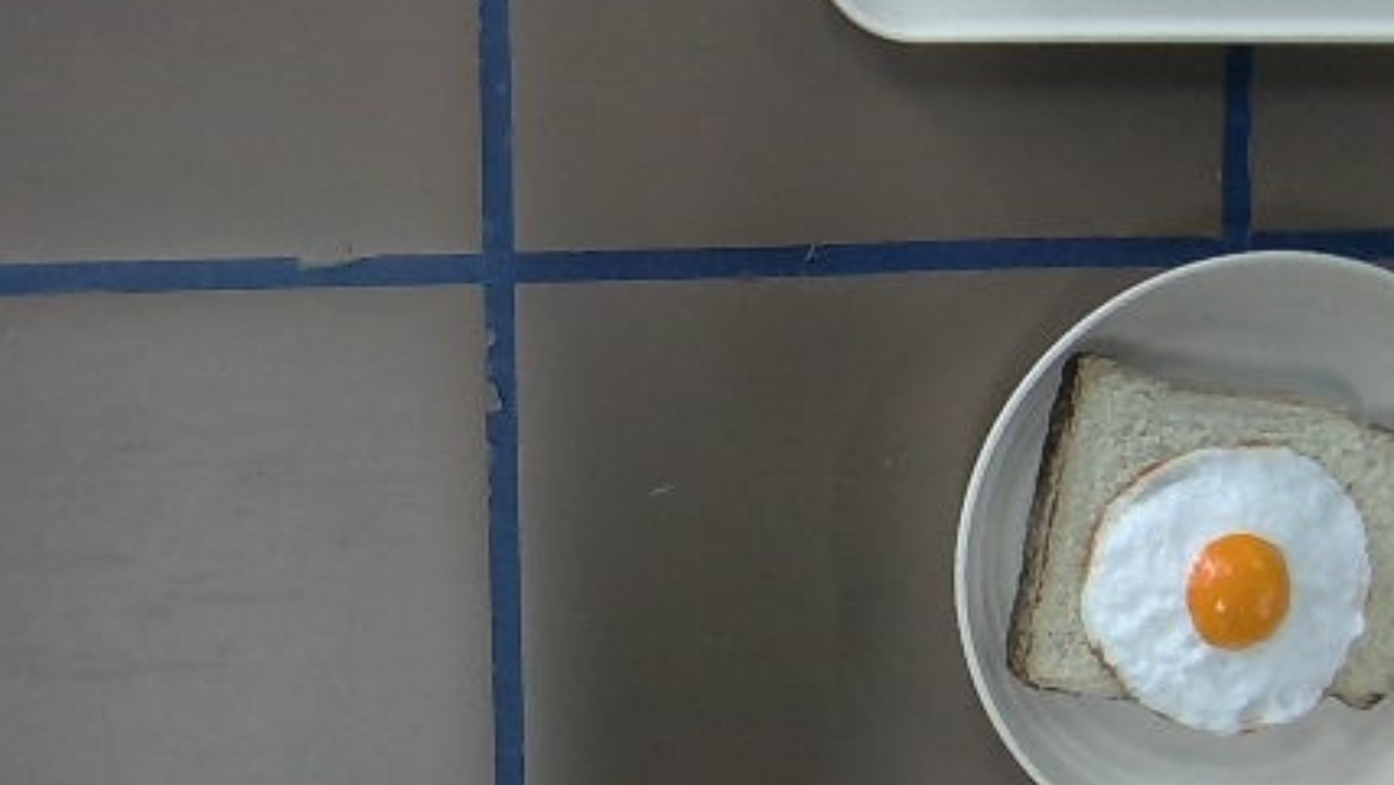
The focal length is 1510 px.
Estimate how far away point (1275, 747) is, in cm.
50.3
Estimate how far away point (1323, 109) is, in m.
0.490
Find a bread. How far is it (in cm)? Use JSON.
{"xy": [1118, 421], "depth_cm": 47.4}
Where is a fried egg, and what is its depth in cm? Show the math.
Position in the image: (1229, 574)
Edges: (1082, 589), (1366, 589)
Size in the image = 1366 - 1082 = 284 px
True size ≈ 9.3 cm
Depth = focal length · true size / size in the image = 1510 · 9.3 / 284 = 49.4 cm
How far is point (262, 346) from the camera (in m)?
0.487
